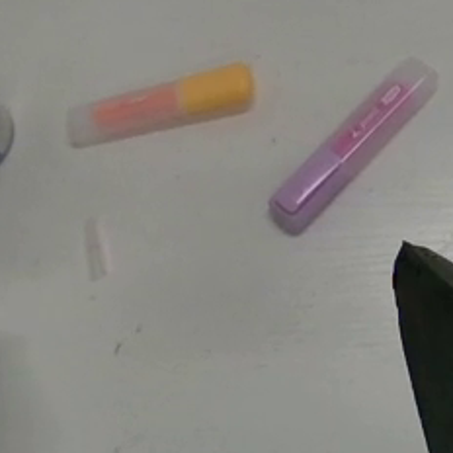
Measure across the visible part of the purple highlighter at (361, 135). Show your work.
True size ≈ 11.9 cm
Edge pixels: (277, 223), (428, 67)
Apparent size = sqrt((428 - 277)^2 + (223 - 67)^2) = 217 px
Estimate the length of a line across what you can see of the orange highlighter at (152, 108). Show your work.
True size ≈ 11.9 cm
Edge pixels: (68, 130), (252, 84)
Apparent size = sqrt((252 - 68)^2 + (130 - 84)^2) = 190 px
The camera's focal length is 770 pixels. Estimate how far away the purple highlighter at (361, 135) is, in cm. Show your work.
Distance = focal length * true size / apparent size = 770 * 11.9 / 217 = 42.2 cm
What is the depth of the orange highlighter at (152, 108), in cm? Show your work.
Distance = focal length * true size / apparent size = 770 * 11.9 / 190 = 48.2 cm
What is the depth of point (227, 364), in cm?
39.8
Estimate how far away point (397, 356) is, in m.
0.375
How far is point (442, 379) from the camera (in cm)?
12.1
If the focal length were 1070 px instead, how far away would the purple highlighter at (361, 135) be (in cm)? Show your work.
Distance = focal length * true size / apparent size = 1070 * 11.9 / 217 = 58.7 cm
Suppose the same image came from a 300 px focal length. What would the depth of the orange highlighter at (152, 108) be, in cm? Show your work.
Distance = focal length * true size / apparent size = 300 * 11.9 / 190 = 18.8 cm
